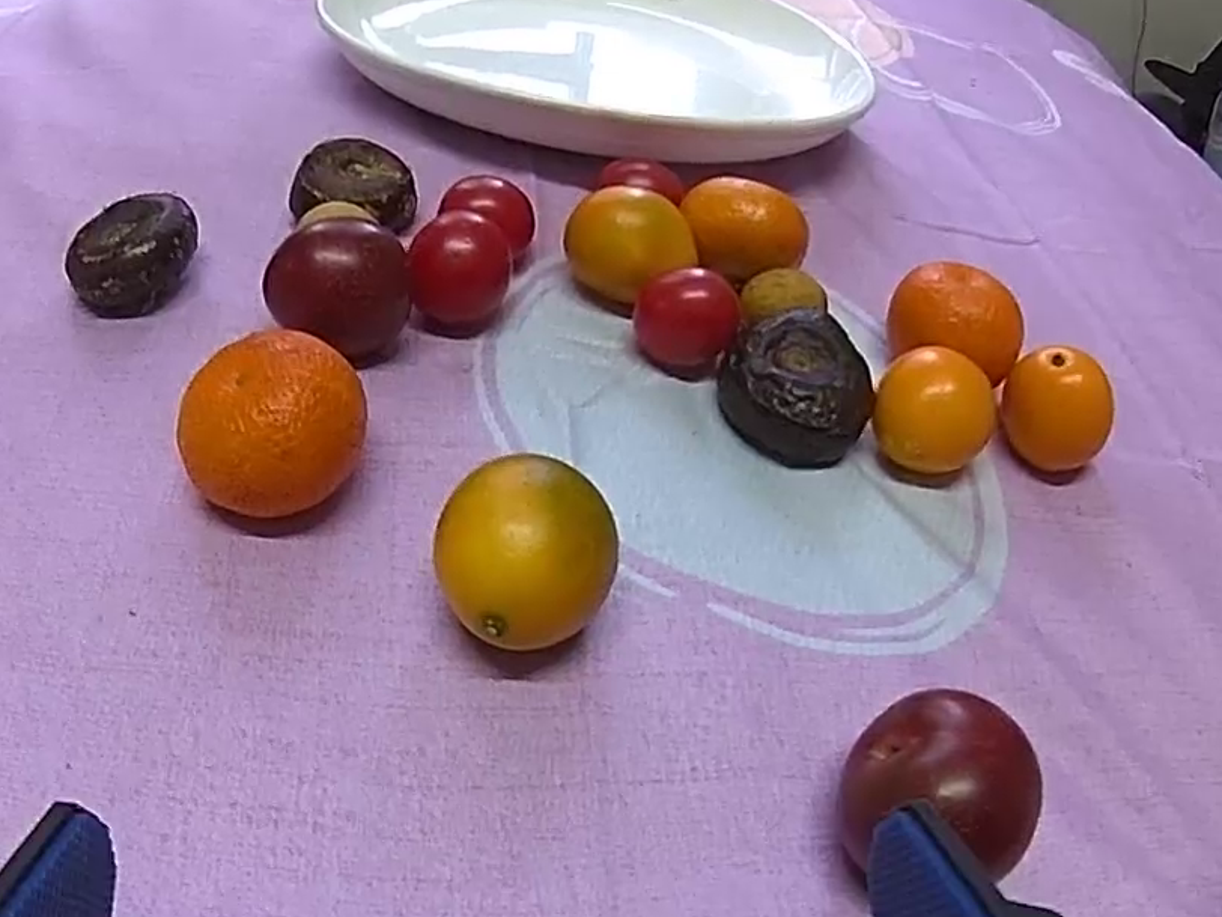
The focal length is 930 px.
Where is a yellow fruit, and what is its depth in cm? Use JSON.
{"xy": [522, 533], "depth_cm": 17.6}
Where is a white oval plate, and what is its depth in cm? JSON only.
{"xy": [590, 50], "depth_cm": 40.1}
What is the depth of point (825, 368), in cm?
23.8
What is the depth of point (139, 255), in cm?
24.4
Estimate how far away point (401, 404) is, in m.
0.24
